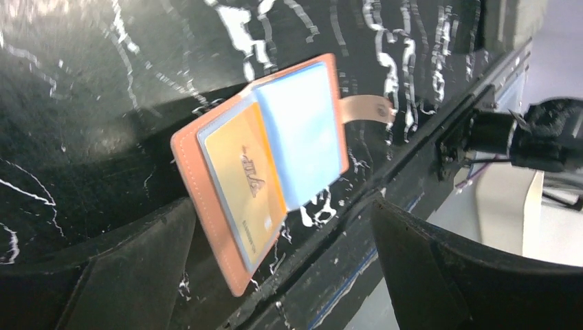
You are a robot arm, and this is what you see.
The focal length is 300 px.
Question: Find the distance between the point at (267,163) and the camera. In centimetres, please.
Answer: roughly 19.6 centimeters

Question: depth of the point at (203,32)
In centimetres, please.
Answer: roughly 16.6 centimeters

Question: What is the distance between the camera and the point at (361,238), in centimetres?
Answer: roughly 33.5 centimeters

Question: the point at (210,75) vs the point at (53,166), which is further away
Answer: the point at (210,75)

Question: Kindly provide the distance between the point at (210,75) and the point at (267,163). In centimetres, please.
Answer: roughly 6.4 centimeters

